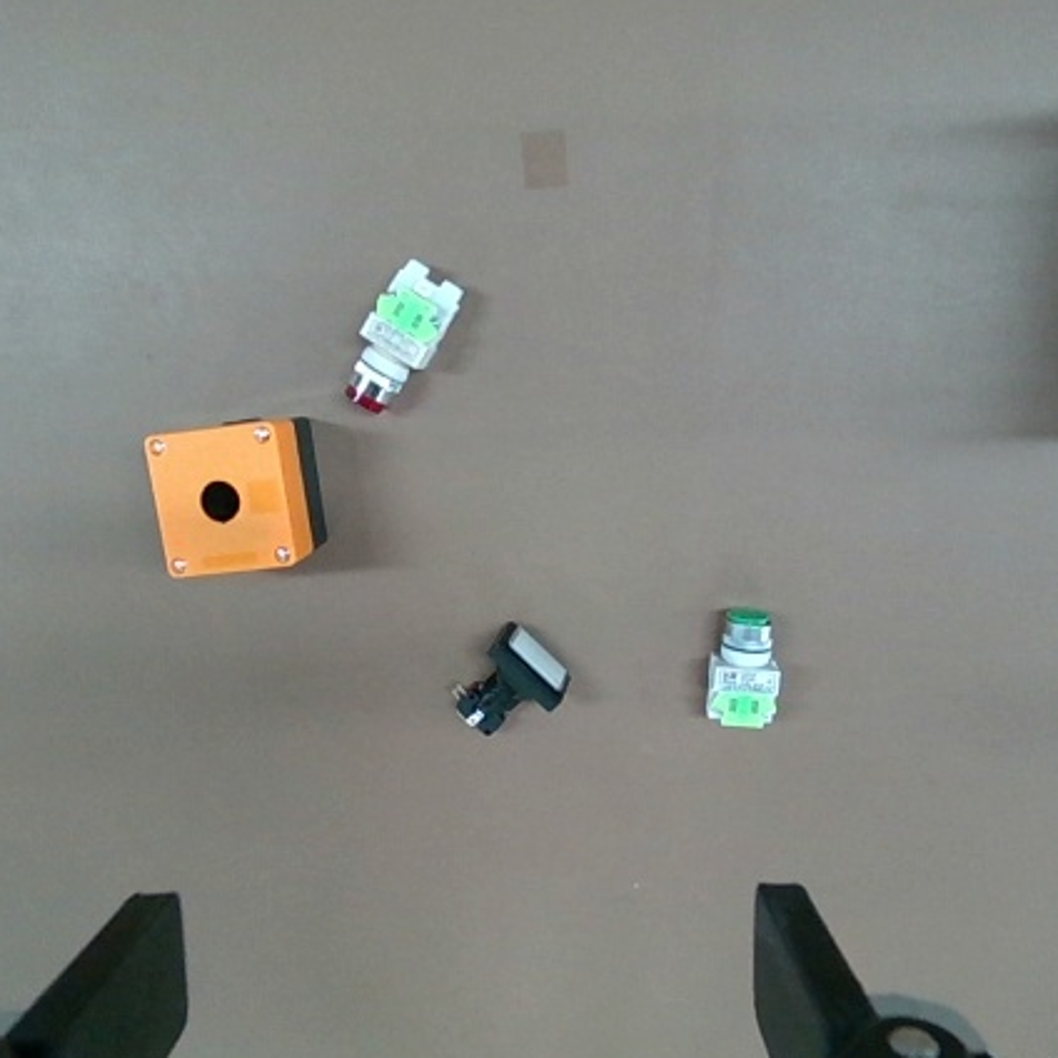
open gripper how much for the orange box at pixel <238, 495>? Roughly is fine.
9 centimetres wide.
